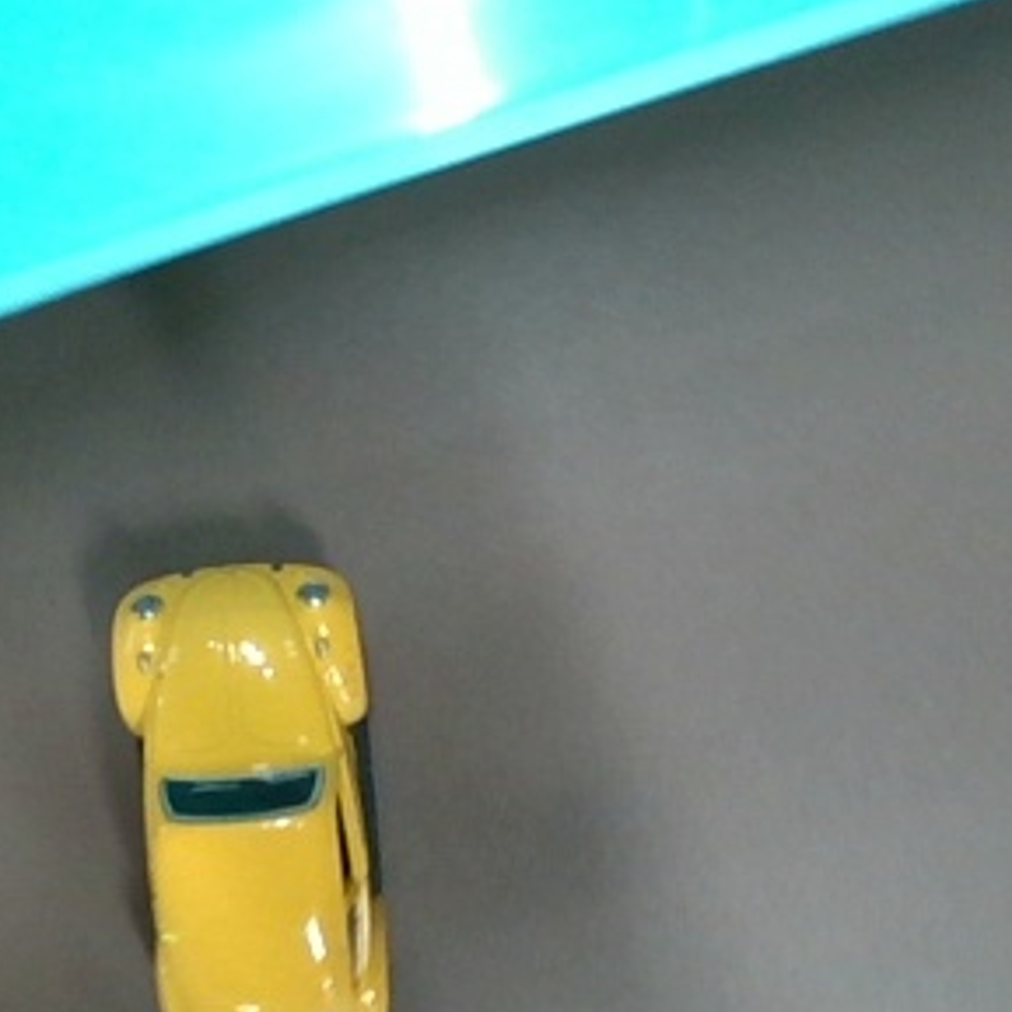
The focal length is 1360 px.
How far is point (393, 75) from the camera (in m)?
0.25
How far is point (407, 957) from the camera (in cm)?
29.3
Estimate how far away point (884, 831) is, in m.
0.28
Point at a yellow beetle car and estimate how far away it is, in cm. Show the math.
Location: (236, 667)
Opposite edges: (149, 838), (371, 806)
Size in pixels = sqrt((371 - 149)^2 + (838 - 806)^2) = 224 px
Real size ≈ 4.2 cm
Depth = focal length * real size / size in pixels = 1360 * 4.2 / 224 = 25.5 cm
